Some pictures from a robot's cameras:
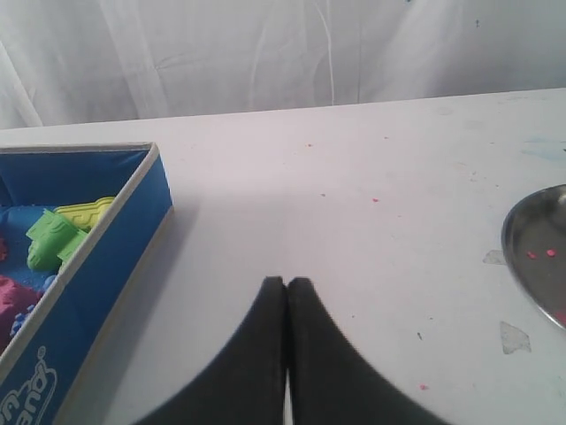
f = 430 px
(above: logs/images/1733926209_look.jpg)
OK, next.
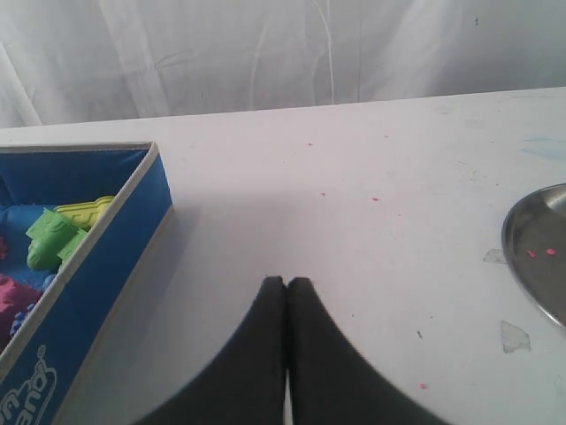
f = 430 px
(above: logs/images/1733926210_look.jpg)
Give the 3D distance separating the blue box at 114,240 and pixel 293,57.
I'd say 0.495 meters.
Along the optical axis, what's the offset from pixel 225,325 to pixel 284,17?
It's 0.346 meters farther away.
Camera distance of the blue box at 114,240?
Estimated at 0.386 meters.
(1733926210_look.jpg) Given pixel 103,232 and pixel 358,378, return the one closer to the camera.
Pixel 358,378 is nearer.
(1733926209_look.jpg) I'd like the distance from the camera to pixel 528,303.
I'd say 0.375 meters.
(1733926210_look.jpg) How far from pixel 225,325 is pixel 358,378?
Best guess: 0.320 meters.
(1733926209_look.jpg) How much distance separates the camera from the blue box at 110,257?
Around 0.382 meters.
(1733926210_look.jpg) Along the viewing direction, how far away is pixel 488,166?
0.552 meters or so.
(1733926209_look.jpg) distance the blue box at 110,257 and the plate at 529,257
Roughly 0.384 meters.
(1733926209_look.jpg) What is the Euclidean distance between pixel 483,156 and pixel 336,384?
About 0.569 meters.
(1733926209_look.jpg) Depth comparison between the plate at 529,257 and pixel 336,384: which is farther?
The plate at 529,257 is further.
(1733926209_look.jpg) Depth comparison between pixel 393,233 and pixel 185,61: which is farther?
Farther: pixel 185,61
